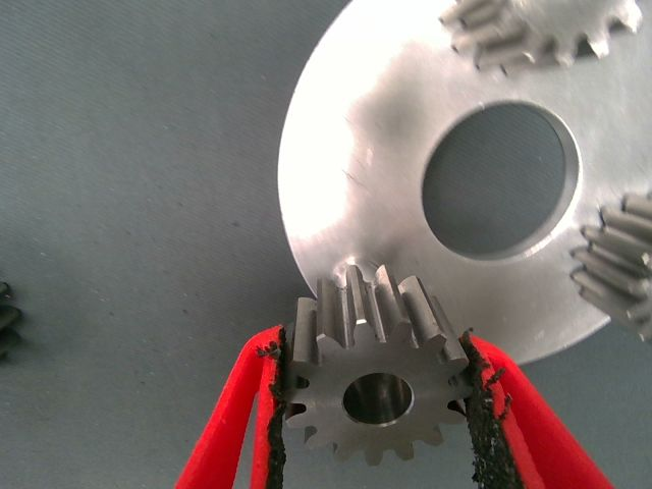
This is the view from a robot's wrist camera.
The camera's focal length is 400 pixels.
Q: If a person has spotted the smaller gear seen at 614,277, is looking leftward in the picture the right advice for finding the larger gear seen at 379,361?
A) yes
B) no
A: A) yes
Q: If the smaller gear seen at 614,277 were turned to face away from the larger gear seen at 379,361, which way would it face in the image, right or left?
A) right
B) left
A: A) right
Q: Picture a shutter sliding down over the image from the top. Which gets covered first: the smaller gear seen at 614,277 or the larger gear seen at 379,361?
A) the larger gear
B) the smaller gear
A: B) the smaller gear
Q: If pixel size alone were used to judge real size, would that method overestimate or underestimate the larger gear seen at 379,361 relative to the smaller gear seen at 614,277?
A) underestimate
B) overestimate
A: B) overestimate
